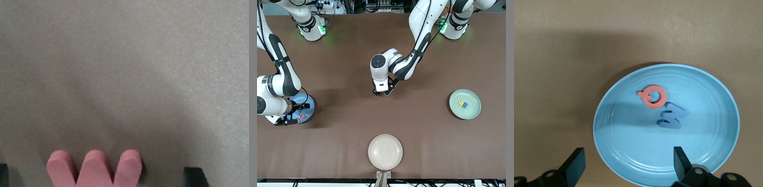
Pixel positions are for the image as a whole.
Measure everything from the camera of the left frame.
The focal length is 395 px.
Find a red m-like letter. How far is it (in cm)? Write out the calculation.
Location: (95, 179)
Endpoints: (53, 185), (138, 183)
Size in the image = √((138 − 53)² + (185 − 183)²) = 85 px
Physical size ≈ 3.2 cm
Depth = focal length × physical size ÷ size in the image = 395 × 3.2 ÷ 85 = 14.9 cm
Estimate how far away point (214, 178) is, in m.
0.15
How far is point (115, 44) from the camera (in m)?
0.15
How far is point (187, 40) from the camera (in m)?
0.15
